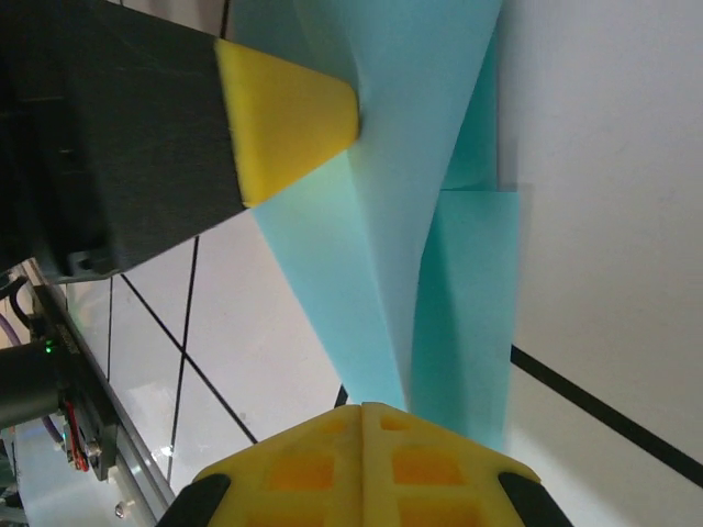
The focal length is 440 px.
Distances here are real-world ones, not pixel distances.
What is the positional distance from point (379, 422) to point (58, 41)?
0.093 m

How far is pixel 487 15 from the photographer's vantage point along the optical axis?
89 millimetres

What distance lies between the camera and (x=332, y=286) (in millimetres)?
134

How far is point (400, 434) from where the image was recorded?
7.6 cm

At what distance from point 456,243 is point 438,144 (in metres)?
0.024

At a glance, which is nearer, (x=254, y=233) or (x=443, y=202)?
(x=443, y=202)

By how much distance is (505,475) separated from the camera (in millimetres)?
62

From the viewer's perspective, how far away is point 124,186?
9.2 centimetres

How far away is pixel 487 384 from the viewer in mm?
102

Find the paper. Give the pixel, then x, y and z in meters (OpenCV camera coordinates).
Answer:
(406,220), at (0.014, -0.012, 0.112)

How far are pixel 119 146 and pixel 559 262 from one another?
93 mm

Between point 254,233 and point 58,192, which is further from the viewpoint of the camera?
point 254,233

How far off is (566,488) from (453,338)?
39 mm

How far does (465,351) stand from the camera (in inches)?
4.13

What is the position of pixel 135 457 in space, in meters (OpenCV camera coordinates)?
(-0.147, 0.129, 0.293)

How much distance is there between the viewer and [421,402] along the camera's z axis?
0.117m

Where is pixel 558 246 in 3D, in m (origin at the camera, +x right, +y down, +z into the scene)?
(0.042, -0.004, 0.087)
